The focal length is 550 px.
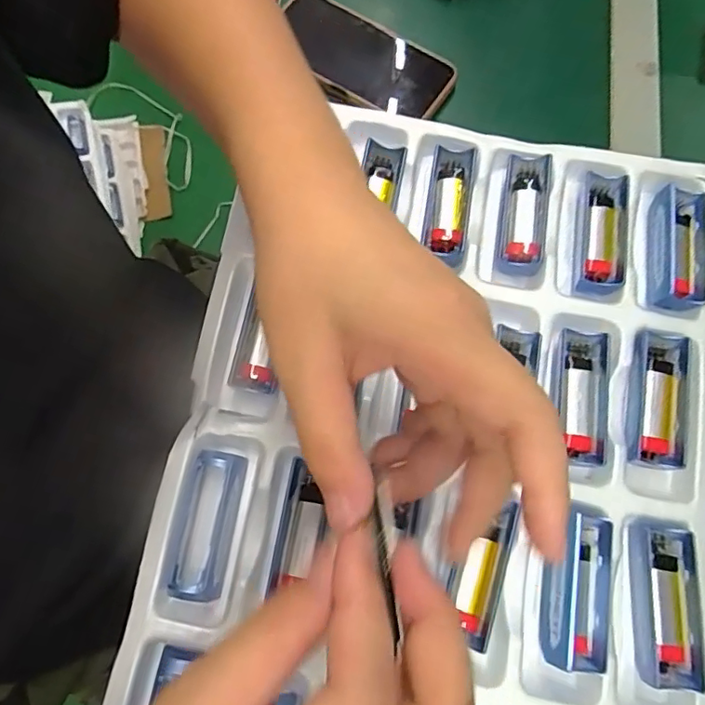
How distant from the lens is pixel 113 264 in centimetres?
34.2

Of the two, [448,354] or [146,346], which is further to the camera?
[146,346]

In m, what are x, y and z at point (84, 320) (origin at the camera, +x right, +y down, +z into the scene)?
(-0.173, -0.021, 0.350)

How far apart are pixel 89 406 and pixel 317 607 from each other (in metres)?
0.251

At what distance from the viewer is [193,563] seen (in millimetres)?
289

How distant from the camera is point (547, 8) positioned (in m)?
0.507

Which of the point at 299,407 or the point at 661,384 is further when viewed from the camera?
the point at 661,384

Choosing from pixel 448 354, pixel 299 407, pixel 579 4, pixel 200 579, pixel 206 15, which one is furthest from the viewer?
pixel 579 4

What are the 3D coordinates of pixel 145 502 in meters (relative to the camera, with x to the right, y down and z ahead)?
(-0.137, 0.099, 0.359)

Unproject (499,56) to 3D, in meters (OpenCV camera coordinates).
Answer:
(0.140, -0.281, 0.522)

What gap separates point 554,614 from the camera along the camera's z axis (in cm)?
29.6

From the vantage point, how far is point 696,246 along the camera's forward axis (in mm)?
361

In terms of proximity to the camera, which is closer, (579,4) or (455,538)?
(455,538)

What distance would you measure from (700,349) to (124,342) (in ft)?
1.185

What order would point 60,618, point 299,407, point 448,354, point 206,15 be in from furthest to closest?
point 60,618 → point 206,15 → point 299,407 → point 448,354

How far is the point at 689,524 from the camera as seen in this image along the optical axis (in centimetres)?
31.0

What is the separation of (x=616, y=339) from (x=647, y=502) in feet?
0.316

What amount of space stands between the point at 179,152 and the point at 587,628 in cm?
134.5

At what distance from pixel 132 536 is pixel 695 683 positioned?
12.93 inches

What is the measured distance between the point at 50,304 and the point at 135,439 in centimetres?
10.2

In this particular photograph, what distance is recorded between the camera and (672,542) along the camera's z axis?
12.22 inches

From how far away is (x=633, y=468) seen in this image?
0.337 meters

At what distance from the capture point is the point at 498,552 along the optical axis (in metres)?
0.305
